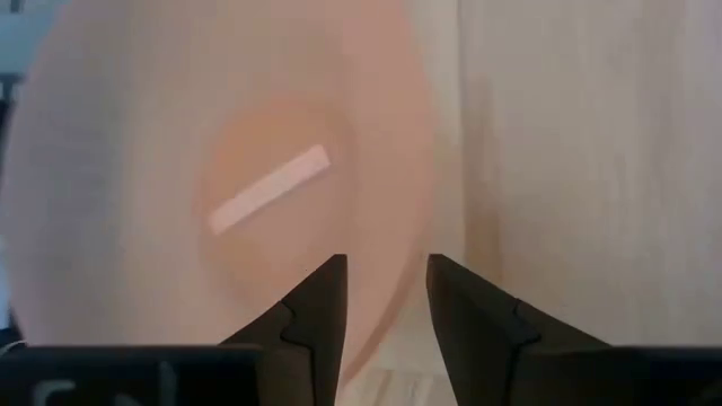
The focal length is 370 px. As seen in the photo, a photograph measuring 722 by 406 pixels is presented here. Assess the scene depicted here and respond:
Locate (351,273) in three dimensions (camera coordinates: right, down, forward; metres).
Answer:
(-0.004, 0.030, 0.160)

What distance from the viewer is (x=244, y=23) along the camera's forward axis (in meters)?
0.191

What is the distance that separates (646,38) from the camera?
0.130m

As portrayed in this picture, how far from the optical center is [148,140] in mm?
207

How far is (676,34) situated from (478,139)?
74 millimetres

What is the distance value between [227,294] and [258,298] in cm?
1.9

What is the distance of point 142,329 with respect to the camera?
19.3 cm

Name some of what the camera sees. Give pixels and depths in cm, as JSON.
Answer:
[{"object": "pale strip", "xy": [272, 186], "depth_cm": 17.8}, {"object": "bowl", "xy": [170, 169], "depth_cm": 20.1}]

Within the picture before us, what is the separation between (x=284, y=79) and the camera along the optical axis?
180 millimetres

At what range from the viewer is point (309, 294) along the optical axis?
0.251ft

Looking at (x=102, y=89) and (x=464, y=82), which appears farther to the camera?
(x=102, y=89)

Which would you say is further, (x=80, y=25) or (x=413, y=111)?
(x=80, y=25)

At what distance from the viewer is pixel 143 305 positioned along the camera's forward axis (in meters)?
0.196

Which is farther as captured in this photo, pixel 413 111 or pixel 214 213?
pixel 214 213

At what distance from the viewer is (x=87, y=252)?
202 mm

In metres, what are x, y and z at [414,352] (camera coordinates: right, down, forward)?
(0.022, 0.060, 0.149)

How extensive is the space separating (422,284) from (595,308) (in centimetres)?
6.2

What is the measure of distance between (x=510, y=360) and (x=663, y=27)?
13.9 centimetres
